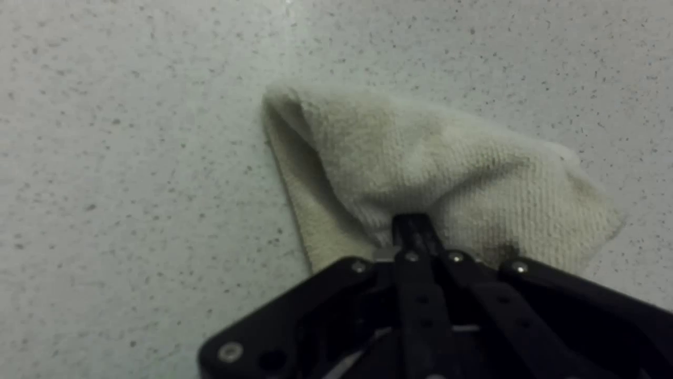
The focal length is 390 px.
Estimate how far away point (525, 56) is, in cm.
19.5
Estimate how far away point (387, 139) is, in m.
0.145
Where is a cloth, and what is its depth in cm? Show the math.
Location: (473, 173)
Edge pixels: (279, 175), (589, 178)
Span in the image = √((589 - 279)² + (178 - 175)²) = 310 px
Physical span ≈ 12.4 cm
Distance from the camera = focal length · physical span / span in the image = 390 · 12.4 / 310 = 15.6 cm
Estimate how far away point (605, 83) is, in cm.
20.6
